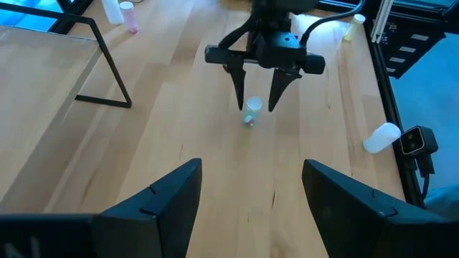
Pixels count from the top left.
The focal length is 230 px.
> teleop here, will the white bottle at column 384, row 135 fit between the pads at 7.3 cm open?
yes
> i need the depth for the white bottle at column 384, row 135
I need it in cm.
39.8 cm
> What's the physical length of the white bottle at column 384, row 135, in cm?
6.6 cm
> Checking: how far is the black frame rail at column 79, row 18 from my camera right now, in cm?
27.8 cm
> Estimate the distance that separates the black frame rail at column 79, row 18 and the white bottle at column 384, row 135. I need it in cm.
48.7 cm
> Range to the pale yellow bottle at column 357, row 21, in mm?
563 mm
